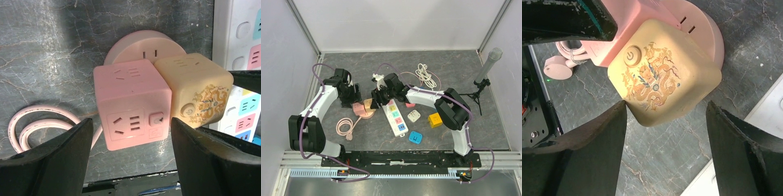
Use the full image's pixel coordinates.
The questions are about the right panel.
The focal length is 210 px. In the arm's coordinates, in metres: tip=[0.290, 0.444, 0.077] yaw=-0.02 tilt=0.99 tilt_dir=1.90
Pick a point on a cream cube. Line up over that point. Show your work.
Cream cube: at (663, 77)
Spot straight below the gripper: (666, 104)
Error right in the image ~ 0.008 m
Error up in the image ~ 0.018 m
Image right, in the arm's axes = (cos(yaw), sin(yaw)) = (cos(-0.02), sin(-0.02)) = (1.000, -0.020)
Image up, in the arm's axes = (-sin(yaw), cos(yaw)) = (0.020, 1.000)
Move = error right * image right + error up * image up = 0.008 * (1.000, -0.020) + 0.018 * (0.020, 1.000) = (0.008, 0.018) m
Target = tip + move = (0.290, 0.444) + (0.008, 0.018) = (0.298, 0.462) m
Length of the move = sqrt(0.008**2 + 0.018**2) = 0.01970 m
Lined up before the move (within 0.02 m)? 0.01970 < 0.02, so yes
